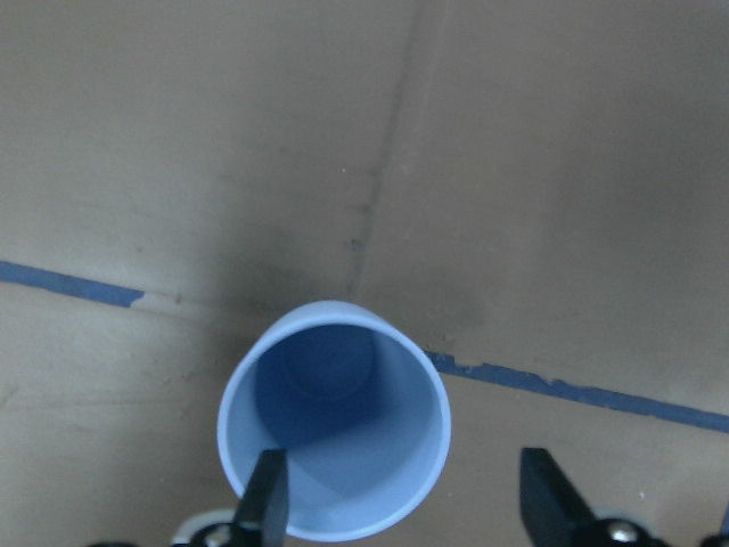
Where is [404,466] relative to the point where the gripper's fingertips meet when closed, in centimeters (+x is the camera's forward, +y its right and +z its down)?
(4.0, 0.2, 1.5)

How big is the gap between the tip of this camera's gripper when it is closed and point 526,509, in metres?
0.038

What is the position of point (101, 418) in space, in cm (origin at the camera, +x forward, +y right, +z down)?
(27.7, -14.1, 7.7)

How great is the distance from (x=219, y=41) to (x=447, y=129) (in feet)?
0.403

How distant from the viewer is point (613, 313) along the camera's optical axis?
293mm

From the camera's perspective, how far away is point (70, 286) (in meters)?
0.268

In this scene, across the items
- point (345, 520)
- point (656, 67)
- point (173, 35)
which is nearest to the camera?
point (345, 520)

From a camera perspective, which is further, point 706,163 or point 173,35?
point 706,163

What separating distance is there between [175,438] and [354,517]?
0.444ft

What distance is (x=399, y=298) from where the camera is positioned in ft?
0.927

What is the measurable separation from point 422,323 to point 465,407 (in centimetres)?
5.4

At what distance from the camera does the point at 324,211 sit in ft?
0.901

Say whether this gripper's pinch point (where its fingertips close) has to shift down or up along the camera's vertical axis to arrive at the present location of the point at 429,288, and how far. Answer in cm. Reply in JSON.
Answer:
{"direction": "up", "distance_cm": 5.0}

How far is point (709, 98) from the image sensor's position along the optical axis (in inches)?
11.18

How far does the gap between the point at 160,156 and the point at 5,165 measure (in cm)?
7.6

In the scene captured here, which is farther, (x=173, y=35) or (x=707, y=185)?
(x=707, y=185)

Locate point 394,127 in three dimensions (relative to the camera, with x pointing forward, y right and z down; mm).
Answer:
(273, 13, -75)

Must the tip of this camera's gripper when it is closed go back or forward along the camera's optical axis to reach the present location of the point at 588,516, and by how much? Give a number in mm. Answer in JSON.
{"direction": "back", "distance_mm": 30}

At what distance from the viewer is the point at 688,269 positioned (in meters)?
0.294

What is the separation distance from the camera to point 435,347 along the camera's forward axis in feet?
0.942

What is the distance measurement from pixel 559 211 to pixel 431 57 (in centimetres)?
10.6

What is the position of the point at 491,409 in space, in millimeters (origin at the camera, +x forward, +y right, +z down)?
(293, 68, 76)

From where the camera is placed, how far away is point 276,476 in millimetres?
153

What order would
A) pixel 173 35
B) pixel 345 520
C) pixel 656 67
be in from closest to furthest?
pixel 345 520
pixel 173 35
pixel 656 67

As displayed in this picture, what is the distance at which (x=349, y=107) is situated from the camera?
0.886ft

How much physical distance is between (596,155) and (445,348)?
0.431 ft

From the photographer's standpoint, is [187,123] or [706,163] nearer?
[187,123]
